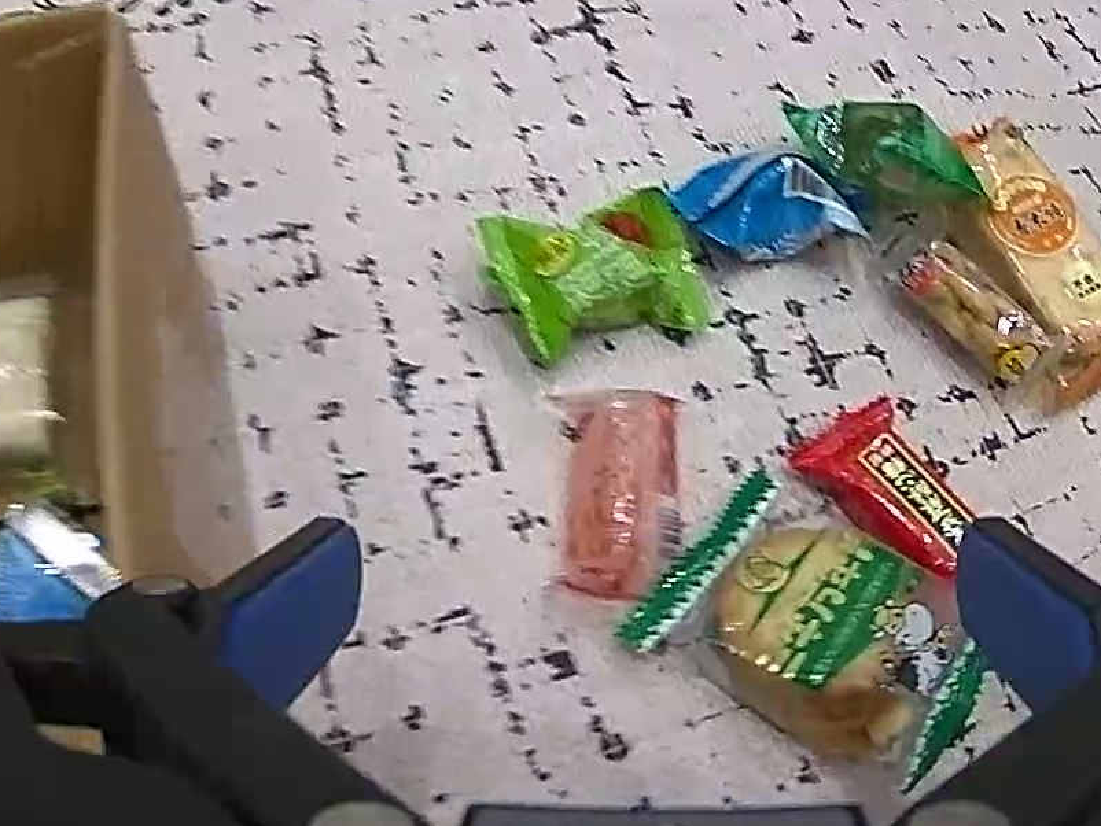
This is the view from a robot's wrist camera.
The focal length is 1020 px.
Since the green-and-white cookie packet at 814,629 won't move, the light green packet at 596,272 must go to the right in the image to meet it.
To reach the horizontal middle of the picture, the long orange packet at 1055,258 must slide left.
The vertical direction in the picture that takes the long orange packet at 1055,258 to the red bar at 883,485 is down.
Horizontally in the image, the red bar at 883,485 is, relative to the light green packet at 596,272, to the right.
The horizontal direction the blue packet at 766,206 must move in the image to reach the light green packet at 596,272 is left.
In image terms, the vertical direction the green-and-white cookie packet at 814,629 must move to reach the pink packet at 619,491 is up.
